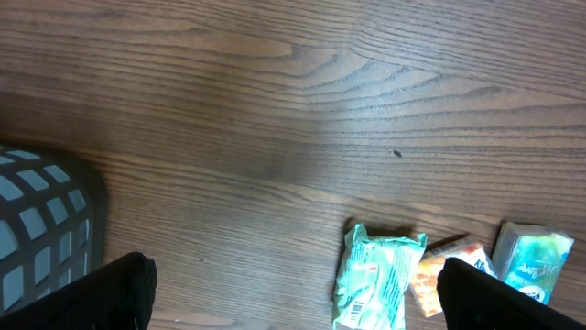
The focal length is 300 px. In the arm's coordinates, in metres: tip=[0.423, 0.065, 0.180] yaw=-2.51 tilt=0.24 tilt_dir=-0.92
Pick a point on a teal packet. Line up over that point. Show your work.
Teal packet: pixel (381, 259)
Where the gripper would land: (294, 160)
Error right in the picture ≈ 0.080 m
Error up in the picture ≈ -0.086 m
Picture right, in the arm's axes = (cos(yaw), sin(yaw)) = (cos(-2.51), sin(-2.51)) = (-0.807, -0.590)
Picture up, in the arm's axes = (-sin(yaw), cos(yaw)) = (0.590, -0.807)
Move = error right × picture right + error up × picture up = 0.080 × (-0.807, -0.590) + (-0.086) × (0.590, -0.807) = (-0.115, 0.022) m
Target = tip + move = (0.423, 0.065) + (-0.115, 0.022) = (0.308, 0.087) m
Length of the move = √((-0.115)² + 0.022²) = 0.117 m
Already lined up (within 0.02 m)? 0.117 ≥ 0.02, so no
